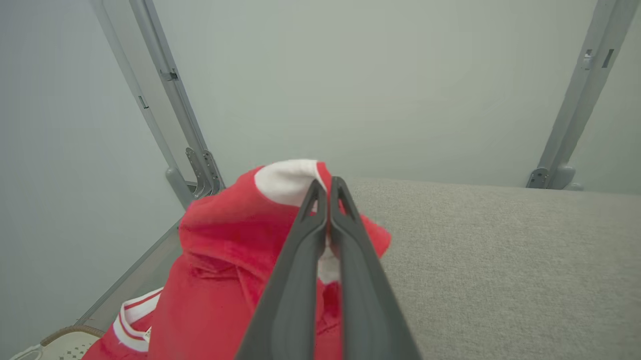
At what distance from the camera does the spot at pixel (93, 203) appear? 56.0 centimetres
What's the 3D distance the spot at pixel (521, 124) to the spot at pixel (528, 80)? 9.5 centimetres
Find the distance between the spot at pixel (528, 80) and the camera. 47.7 centimetres
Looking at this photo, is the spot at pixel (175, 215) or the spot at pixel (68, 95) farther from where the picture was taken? the spot at pixel (175, 215)
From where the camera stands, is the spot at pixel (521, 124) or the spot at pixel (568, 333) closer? the spot at pixel (568, 333)
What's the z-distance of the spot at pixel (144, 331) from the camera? 20.3 centimetres
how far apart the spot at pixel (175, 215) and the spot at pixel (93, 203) 25.1 centimetres
